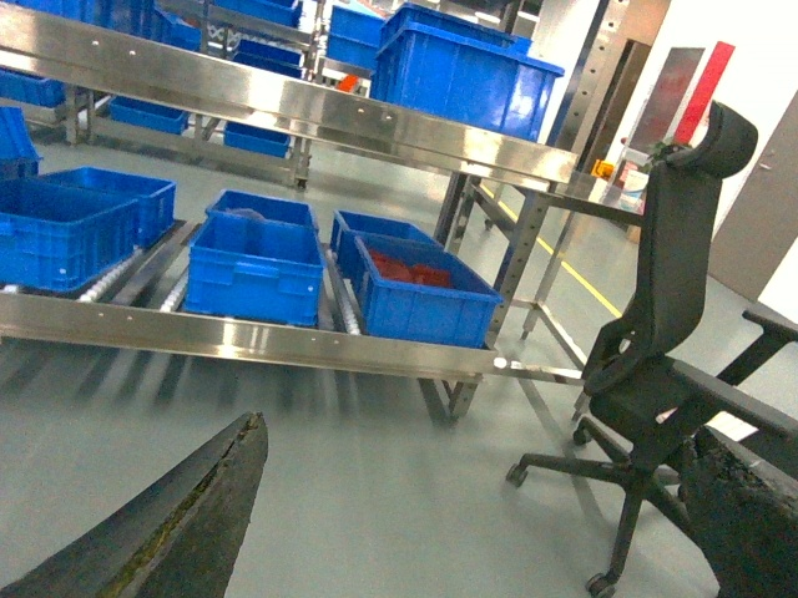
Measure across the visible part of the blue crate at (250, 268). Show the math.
Real span ≈ 31.4 cm
Edge pixels: (190, 261), (322, 277)
Span in pixels = sqrt((322 - 190)^2 + (277 - 261)^2) = 133 px
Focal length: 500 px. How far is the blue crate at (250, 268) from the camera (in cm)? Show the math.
Distance = focal length * real span / span in pixels = 500 * 31.4 / 133 = 118.0 cm
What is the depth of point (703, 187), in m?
1.25
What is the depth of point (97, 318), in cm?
111.9
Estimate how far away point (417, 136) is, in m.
1.07
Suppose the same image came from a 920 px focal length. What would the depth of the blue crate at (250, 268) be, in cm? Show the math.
Distance = focal length * real span / span in pixels = 920 * 31.4 / 133 = 217.2 cm
